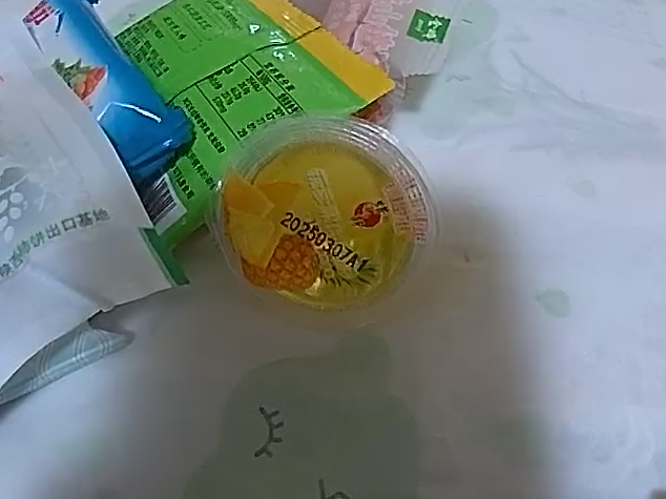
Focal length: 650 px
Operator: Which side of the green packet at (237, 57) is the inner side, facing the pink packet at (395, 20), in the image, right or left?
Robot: right
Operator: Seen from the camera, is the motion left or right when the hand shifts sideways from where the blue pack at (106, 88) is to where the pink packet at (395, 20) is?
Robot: right
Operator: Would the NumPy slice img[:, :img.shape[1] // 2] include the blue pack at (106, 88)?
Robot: yes
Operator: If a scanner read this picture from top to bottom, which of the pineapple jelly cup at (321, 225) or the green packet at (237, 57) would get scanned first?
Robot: the green packet
